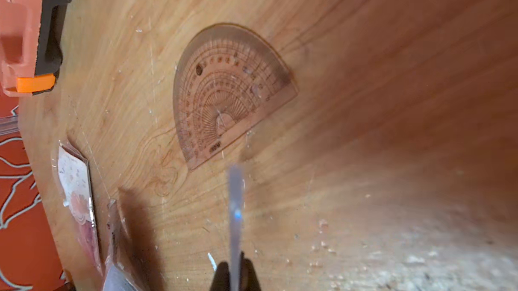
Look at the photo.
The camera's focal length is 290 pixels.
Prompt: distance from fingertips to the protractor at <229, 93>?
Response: 79 millimeters.

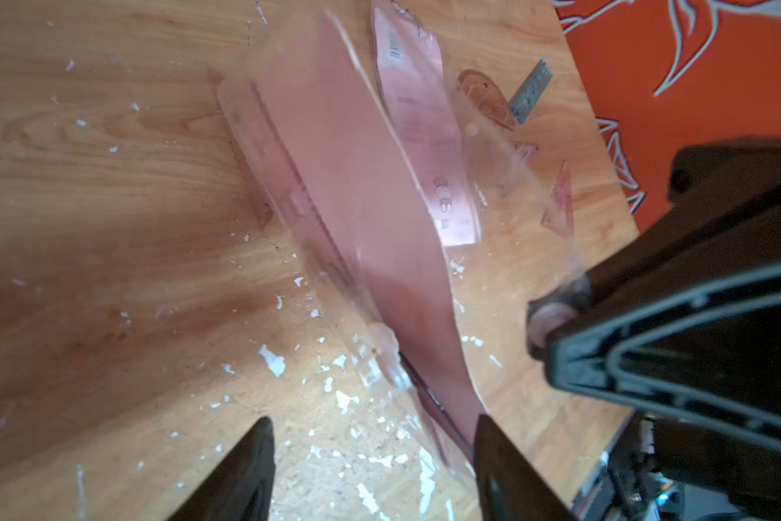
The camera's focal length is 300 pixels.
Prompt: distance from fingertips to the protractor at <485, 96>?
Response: 385 millimeters.

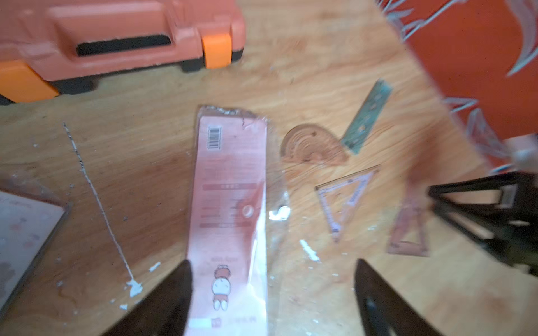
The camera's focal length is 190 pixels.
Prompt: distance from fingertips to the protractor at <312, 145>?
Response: 174 millimeters.

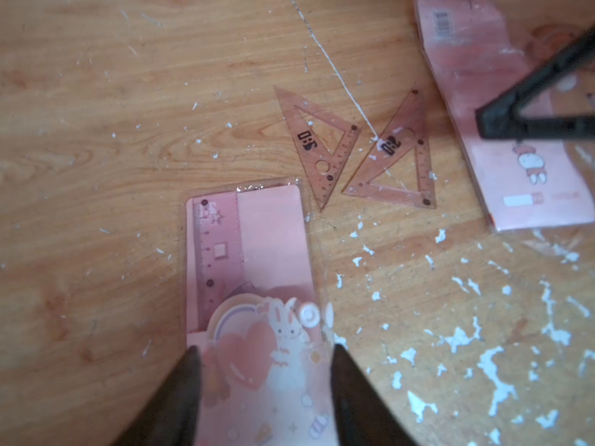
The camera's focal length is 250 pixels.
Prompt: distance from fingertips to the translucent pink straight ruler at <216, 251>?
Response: 78 millimeters.

